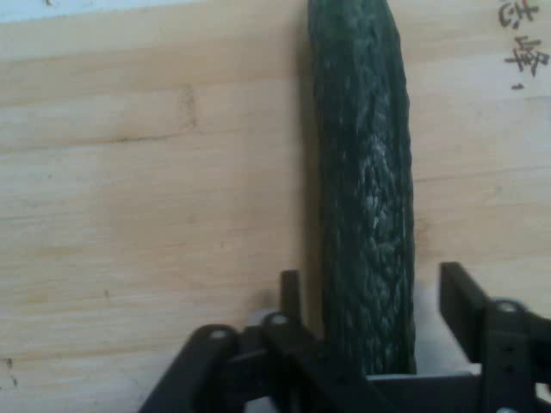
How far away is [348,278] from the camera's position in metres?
0.187

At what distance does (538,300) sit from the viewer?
0.219 metres

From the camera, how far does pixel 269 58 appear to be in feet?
0.808

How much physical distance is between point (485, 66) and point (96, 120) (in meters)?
0.181

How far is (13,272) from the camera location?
22.8cm

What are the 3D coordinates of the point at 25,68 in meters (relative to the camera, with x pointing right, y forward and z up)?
(-0.119, 0.249, 0.065)

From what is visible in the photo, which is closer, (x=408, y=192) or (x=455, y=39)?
(x=408, y=192)

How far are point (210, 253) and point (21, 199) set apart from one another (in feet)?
0.291

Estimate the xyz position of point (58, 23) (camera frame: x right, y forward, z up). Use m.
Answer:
(-0.105, 0.253, 0.088)

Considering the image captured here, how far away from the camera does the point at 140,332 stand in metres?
0.221

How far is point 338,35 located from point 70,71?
0.129m

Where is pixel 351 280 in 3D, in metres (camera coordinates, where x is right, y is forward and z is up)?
(0.027, 0.186, -0.027)

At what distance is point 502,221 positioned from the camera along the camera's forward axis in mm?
226

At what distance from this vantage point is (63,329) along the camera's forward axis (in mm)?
222

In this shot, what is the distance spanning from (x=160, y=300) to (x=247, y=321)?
0.126ft

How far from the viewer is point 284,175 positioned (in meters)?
0.234

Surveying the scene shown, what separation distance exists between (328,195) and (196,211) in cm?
6.4

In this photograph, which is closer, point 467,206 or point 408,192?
point 408,192

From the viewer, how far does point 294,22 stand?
25.0cm

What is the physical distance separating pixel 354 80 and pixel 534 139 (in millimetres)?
94

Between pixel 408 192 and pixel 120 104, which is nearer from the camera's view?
pixel 408 192
